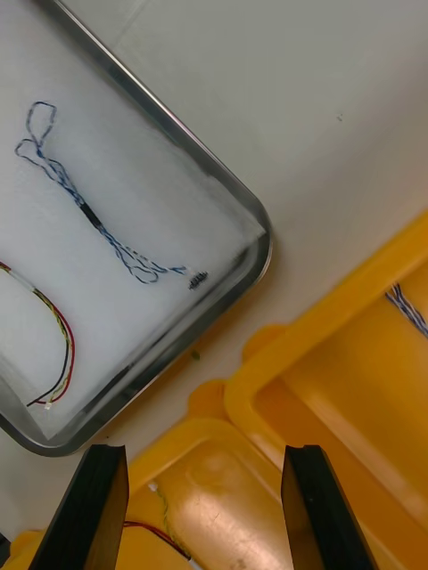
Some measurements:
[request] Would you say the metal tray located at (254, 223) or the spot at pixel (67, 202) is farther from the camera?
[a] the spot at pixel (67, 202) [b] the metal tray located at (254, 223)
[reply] a
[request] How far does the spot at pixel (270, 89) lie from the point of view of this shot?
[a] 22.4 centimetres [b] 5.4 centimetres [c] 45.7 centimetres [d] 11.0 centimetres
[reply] a
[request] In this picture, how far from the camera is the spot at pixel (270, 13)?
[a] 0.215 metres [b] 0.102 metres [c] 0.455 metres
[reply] a
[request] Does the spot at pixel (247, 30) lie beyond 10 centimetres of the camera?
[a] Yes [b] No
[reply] a
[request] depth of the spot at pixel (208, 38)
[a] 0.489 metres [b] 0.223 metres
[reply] b
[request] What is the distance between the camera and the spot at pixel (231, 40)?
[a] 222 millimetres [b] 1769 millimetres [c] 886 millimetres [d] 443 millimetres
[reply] a
